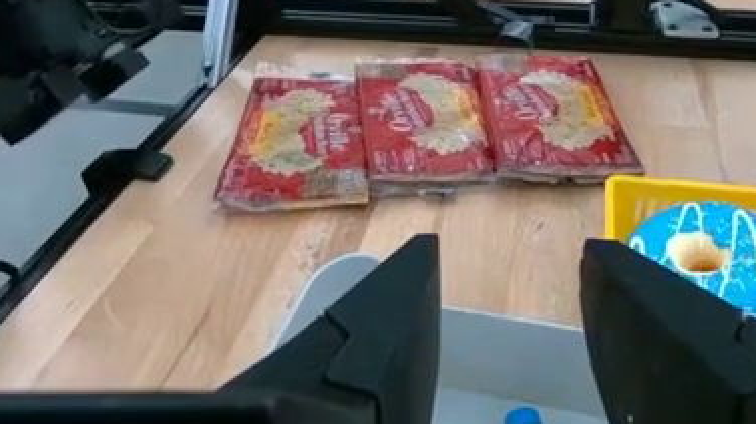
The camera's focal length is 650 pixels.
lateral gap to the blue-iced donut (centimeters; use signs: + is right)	12.0
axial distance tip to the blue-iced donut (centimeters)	18.5
